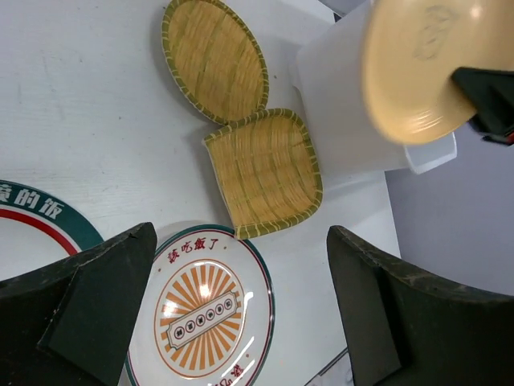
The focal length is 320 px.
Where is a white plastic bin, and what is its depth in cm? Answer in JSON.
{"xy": [350, 146], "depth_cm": 48.5}
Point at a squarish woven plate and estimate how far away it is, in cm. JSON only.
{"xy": [263, 157], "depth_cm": 46.0}
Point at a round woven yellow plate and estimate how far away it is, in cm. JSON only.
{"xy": [214, 59], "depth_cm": 42.0}
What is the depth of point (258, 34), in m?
0.510
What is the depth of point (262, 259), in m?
0.405
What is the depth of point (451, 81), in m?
0.313
